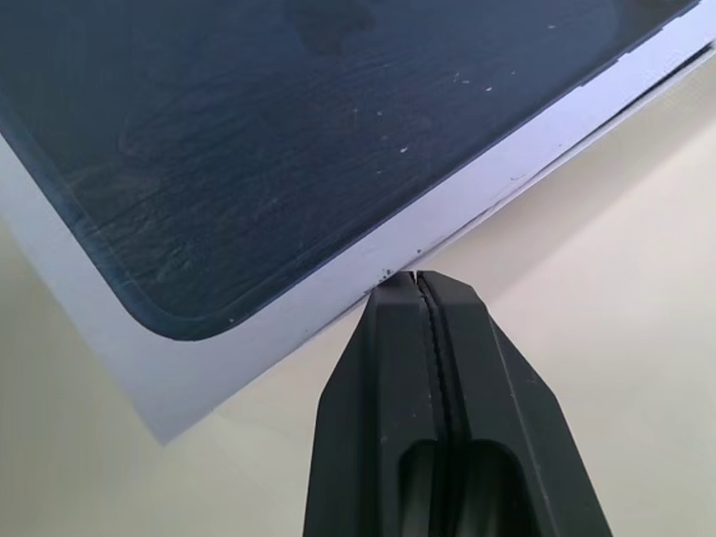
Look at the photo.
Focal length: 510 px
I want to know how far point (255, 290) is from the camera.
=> 0.091 m
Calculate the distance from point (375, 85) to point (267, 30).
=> 0.024 m
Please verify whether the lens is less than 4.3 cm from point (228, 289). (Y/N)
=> N
